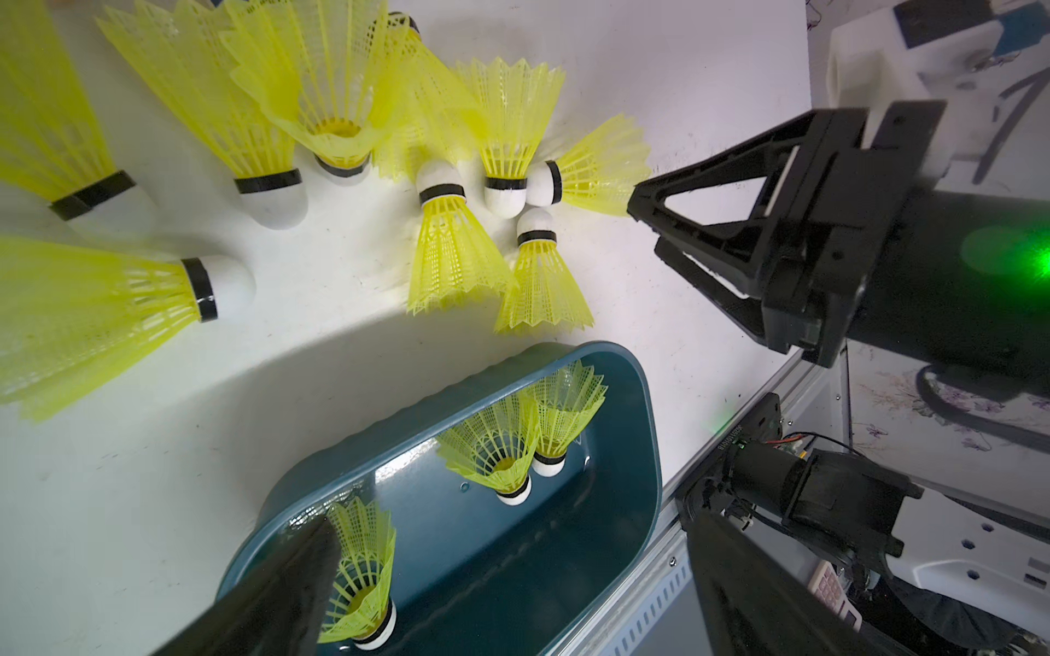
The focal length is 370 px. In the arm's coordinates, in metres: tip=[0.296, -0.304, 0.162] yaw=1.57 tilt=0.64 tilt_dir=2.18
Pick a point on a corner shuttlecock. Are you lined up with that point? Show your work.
Corner shuttlecock: pixel (544, 299)
Where the gripper would land if it went straight down: (418, 417)
Gap right in the image: about 0.080 m
Gap up in the image: about 0.048 m
Image right, in the arm's axes = (cos(yaw), sin(yaw)) = (cos(1.57), sin(1.57)) = (0.001, 1.000)
Image up, in the arm's axes = (-sin(yaw), cos(yaw)) = (-1.000, 0.001)
Move = gap right * image right + gap up * image up = 0.080 * (0.001, 1.000) + 0.048 * (-1.000, 0.001) = (-0.048, 0.080) m
New position = tip + move = (0.296, -0.304) + (-0.048, 0.080) = (0.248, -0.224) m
Distance to move = sqrt((-0.048)^2 + 0.080^2) = 0.093 m
Lined up (within 0.02 m)? 0.093 >= 0.02, so no
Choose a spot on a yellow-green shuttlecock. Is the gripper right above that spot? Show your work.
Yellow-green shuttlecock: pixel (592, 179)
Where the gripper would land if it went straight down: (418, 417)
Gap right in the image: about 0.128 m
Gap up in the image: about 0.121 m
Image right, in the arm's axes = (cos(yaw), sin(yaw)) = (cos(1.57), sin(1.57)) = (0.001, 1.000)
Image up, in the arm's axes = (-sin(yaw), cos(yaw)) = (-1.000, 0.001)
Move = gap right * image right + gap up * image up = 0.128 * (0.001, 1.000) + 0.121 * (-1.000, 0.001) = (-0.121, 0.128) m
New position = tip + move = (0.296, -0.304) + (-0.121, 0.128) = (0.175, -0.176) m
Distance to move = sqrt((-0.121)^2 + 0.128^2) = 0.176 m
Lined up (within 0.02 m)? 0.176 >= 0.02, so no
